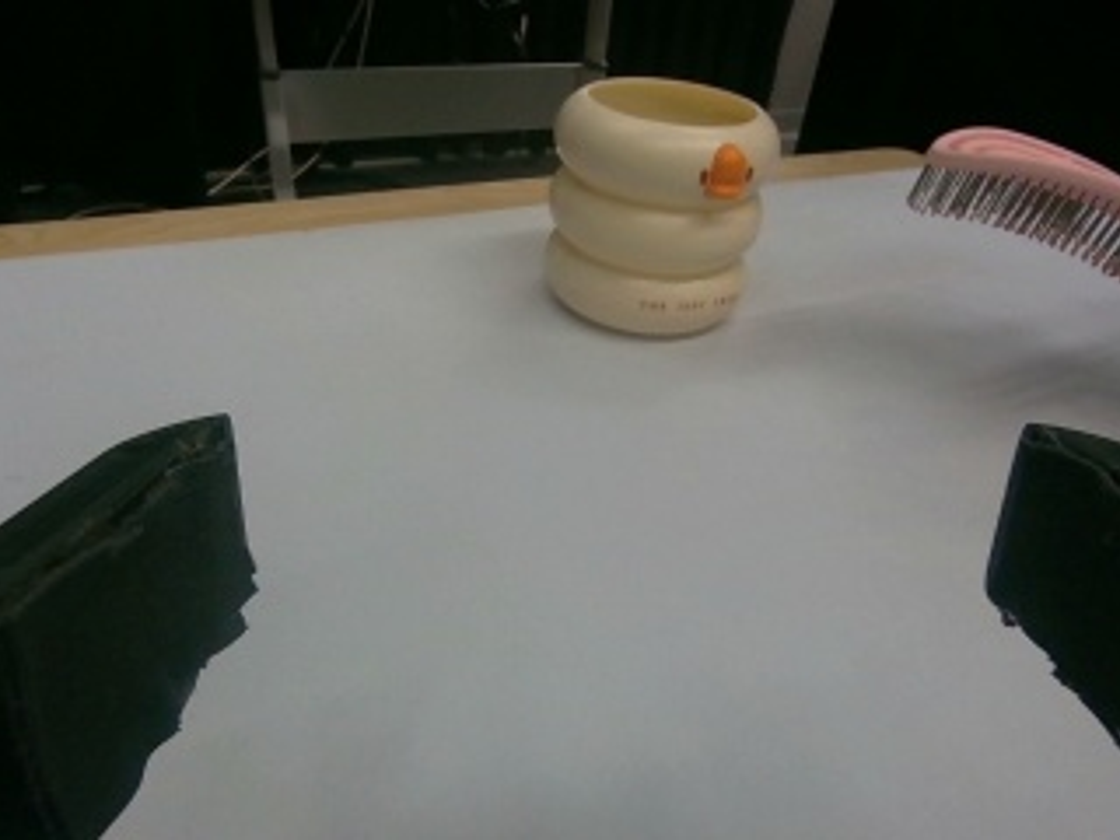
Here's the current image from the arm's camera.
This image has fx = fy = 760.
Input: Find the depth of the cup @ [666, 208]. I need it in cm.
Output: 32.7 cm.
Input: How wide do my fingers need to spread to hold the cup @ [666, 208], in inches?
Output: 3.8 in.
